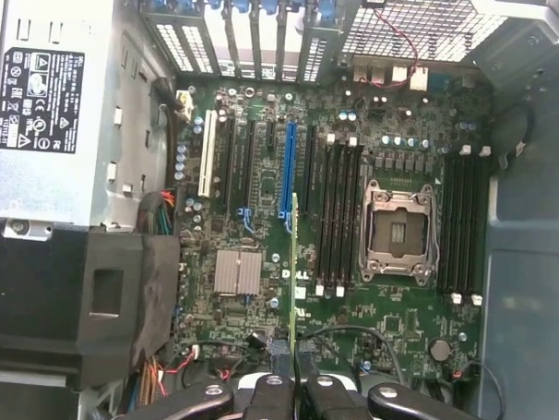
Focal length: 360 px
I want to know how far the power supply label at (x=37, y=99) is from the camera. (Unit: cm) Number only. 22.2
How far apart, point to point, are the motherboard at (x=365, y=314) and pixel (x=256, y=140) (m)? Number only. 0.206
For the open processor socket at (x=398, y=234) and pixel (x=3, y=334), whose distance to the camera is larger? open processor socket at (x=398, y=234)
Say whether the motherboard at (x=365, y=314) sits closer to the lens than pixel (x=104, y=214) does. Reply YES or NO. NO
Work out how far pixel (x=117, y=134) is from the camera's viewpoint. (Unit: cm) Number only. 25.1
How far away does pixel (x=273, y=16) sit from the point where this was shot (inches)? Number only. 10.5
